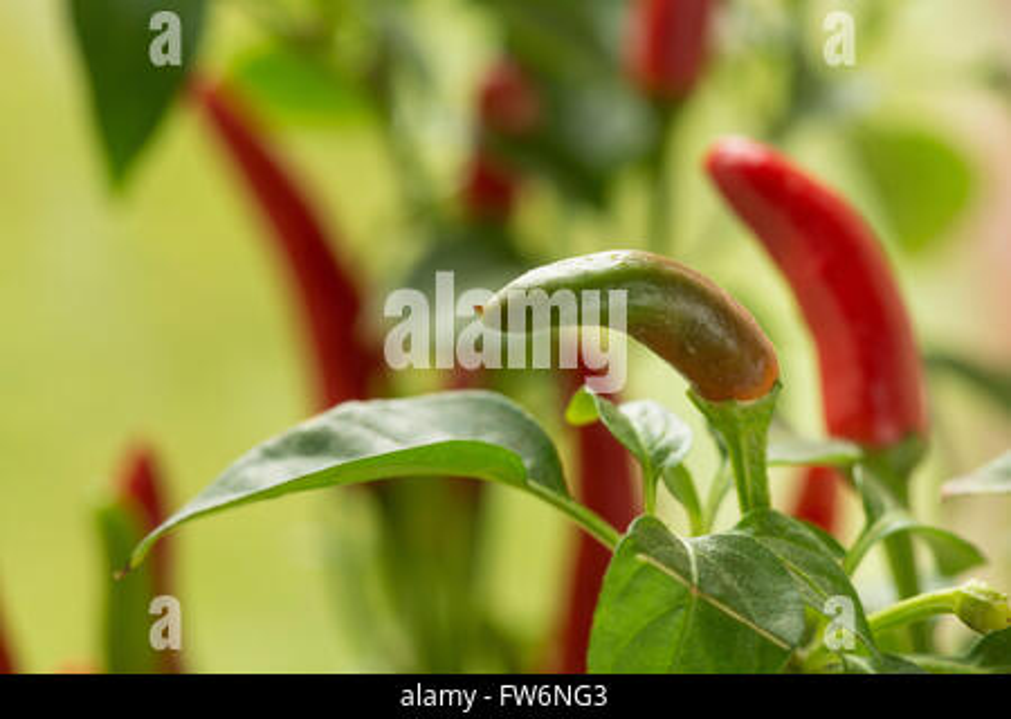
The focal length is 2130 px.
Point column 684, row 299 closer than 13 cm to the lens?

no

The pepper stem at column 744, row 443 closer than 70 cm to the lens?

yes

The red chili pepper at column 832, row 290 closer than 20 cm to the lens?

no

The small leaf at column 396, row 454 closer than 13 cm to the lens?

no

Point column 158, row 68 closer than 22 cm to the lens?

no

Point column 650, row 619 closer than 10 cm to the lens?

no

